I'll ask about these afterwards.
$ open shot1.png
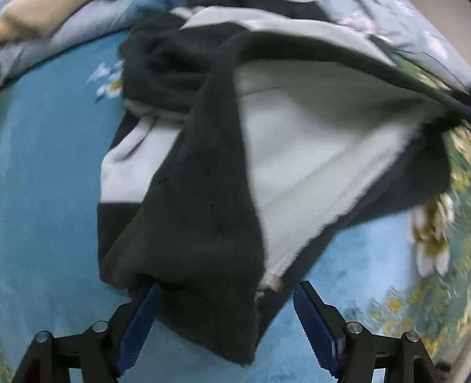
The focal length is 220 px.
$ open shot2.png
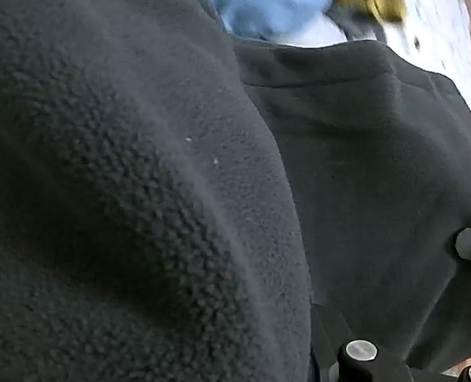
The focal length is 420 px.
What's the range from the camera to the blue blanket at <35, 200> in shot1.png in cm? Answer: About 16.3 centimeters
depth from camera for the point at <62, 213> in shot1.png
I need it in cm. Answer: About 16.4 centimeters
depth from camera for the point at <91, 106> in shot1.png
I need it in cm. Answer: About 19.5 centimeters
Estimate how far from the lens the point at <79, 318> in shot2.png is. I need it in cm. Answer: About 6.2 centimeters
